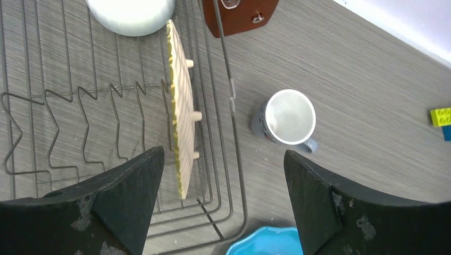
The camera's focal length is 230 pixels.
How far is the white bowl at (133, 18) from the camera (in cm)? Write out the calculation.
True size ≈ 9.5 cm
Edges: (95, 18), (169, 18)
Size in the image = 169 − 95 = 74 px
Distance = focal length × true size ÷ size in the image = 230 × 9.5 ÷ 74 = 29.5 cm
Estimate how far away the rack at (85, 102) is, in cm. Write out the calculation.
True size ≈ 30.5 cm
Edges: (6, 127), (235, 127)
Size in the image = 235 − 6 = 229 px
Distance = focal length × true size ÷ size in the image = 230 × 30.5 ÷ 229 = 30.6 cm
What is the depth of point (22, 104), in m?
0.30
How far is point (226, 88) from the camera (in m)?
0.36
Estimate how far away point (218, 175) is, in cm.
34.5
